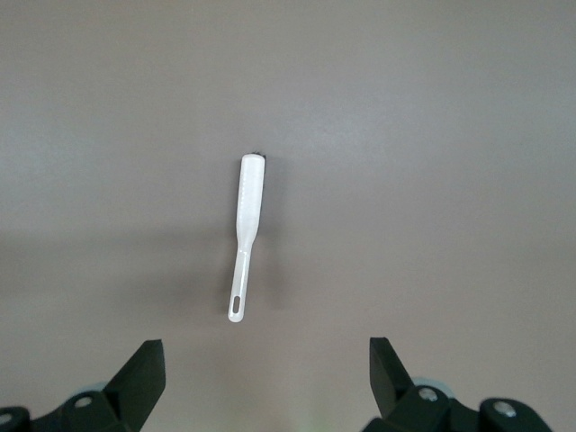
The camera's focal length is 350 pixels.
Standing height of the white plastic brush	73 millimetres
